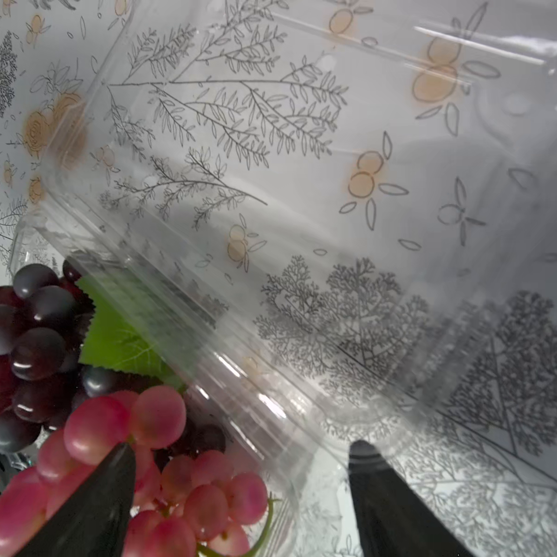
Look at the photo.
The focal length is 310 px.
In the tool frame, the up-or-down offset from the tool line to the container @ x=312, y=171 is 7cm up.
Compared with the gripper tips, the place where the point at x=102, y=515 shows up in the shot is lower.
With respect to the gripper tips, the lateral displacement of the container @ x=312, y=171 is 3cm right.
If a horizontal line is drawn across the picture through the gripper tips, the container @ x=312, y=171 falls above it.
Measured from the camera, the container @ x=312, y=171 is 13cm away.
